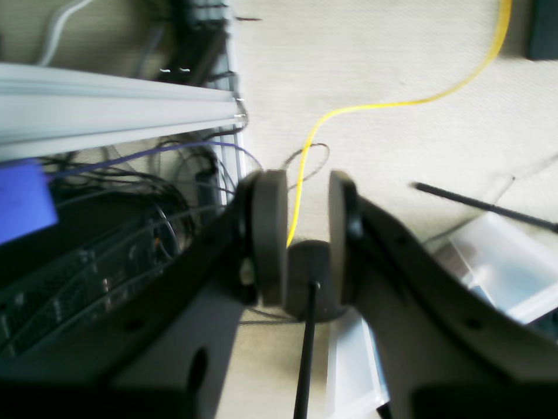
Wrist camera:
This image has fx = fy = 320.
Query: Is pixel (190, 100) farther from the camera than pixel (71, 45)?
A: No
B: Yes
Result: A
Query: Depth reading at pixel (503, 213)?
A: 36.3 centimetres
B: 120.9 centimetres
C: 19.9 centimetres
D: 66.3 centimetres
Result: D
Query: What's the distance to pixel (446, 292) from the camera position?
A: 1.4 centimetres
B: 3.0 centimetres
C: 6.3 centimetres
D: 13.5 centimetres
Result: C
